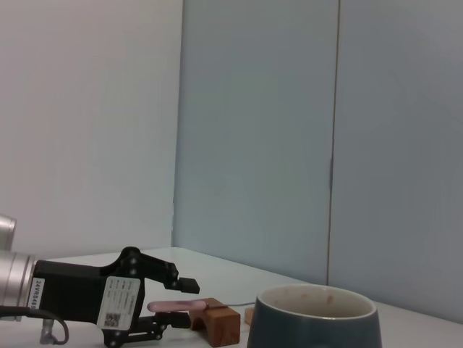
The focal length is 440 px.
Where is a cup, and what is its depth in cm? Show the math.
Pixel: (298, 315)
Endpoints: (253, 316), (377, 316)
Span in pixels = 377 - 253 = 124 px
True span ≈ 7.6 cm
Depth = focal length · true span / span in pixels = 440 · 7.6 / 124 = 27.0 cm
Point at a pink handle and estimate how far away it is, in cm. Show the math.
Pixel: (161, 306)
Endpoints: (147, 307), (207, 304)
Span in pixels = √((207 - 147)² + (307 - 304)²) = 60 px
True span ≈ 6.0 cm
Depth = focal length · true span / span in pixels = 440 · 6.0 / 60 = 44.0 cm
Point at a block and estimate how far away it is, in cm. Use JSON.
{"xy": [221, 322], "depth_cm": 41.6}
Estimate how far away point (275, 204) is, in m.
0.749
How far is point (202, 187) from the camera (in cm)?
88.3
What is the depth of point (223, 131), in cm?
84.4
